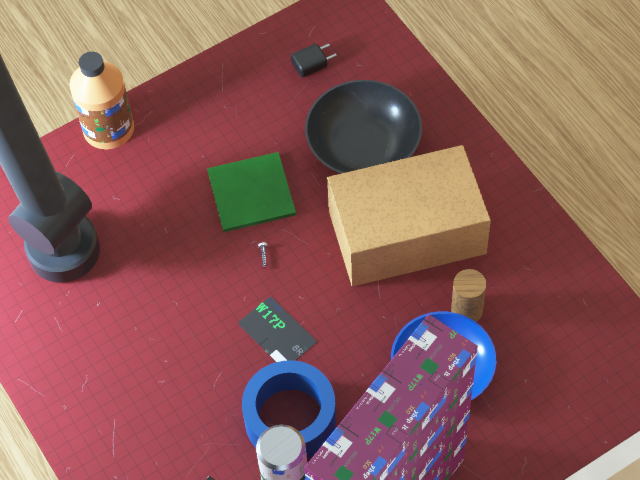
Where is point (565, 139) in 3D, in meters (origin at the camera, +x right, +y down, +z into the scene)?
(0.432, -0.177, 2.745)

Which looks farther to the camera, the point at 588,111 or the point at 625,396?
the point at 588,111

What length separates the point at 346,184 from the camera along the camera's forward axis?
6.221 feet

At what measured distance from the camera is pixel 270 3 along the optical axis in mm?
2918

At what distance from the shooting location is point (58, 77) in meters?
2.85

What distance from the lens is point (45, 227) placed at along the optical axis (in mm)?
1832

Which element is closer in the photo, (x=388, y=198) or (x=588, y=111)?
(x=388, y=198)

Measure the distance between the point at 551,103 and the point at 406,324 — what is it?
103.2 centimetres

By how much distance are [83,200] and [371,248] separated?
1.143ft

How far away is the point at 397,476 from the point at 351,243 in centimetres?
37.9

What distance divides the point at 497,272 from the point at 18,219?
1.916 ft

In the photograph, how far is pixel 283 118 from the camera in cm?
204.8

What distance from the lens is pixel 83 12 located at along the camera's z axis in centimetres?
292.1

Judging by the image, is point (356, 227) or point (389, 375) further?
point (356, 227)

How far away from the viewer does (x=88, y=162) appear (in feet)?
6.64

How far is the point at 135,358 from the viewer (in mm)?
1881

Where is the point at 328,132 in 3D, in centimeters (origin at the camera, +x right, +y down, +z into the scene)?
(1.1, -13.9, 202.3)
